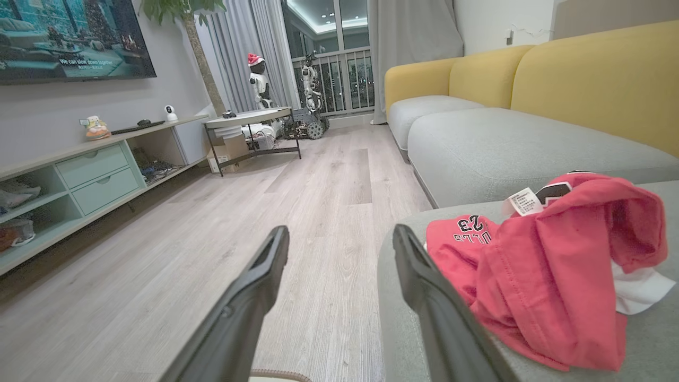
3D dist pixel <524, 142> to pixel <184, 296> ... 129 cm
the low cabinet at <79, 174> distance from viewpoint ... 139 cm
estimated depth of the round side table at <249, 119> ... 215 cm
farther object (pixel <603, 89> | pixel <308, 45>) ... pixel <308, 45>
pixel <427, 63>/pixel <306, 313> farther from lens ... pixel <427, 63>
pixel <524, 142> distance from viewpoint ... 85 cm
camera range to pixel <184, 296> ... 95 cm
